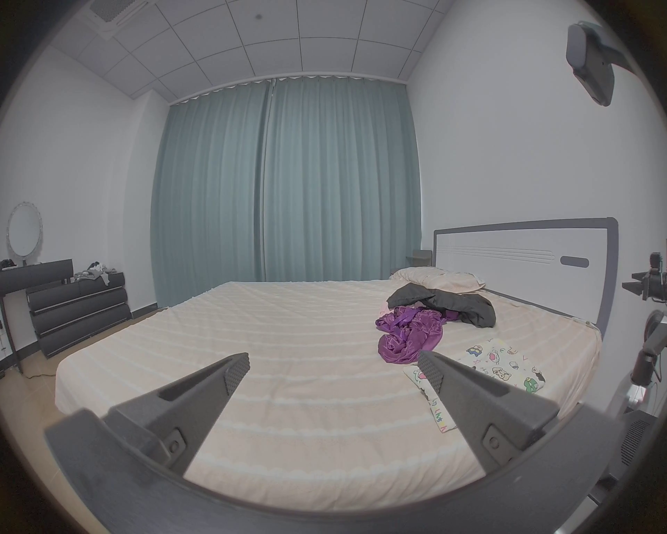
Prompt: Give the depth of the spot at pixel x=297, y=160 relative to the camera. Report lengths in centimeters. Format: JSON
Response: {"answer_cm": 170.3}

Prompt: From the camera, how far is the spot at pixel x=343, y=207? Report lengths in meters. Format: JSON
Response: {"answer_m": 1.785}

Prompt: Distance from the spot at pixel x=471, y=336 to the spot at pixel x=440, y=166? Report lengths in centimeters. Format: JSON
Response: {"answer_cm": 159.0}

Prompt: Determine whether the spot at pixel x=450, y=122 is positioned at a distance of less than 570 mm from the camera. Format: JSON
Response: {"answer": false}

